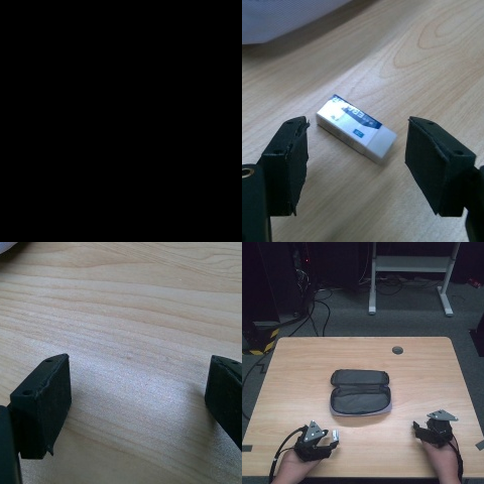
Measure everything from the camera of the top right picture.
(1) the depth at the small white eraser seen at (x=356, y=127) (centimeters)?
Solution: 11.7 centimeters
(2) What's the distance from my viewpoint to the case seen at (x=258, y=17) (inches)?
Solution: 4.6 inches
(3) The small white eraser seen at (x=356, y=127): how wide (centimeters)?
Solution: 1.9 centimeters
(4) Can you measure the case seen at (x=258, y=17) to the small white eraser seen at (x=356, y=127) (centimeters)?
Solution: 7.8 centimeters
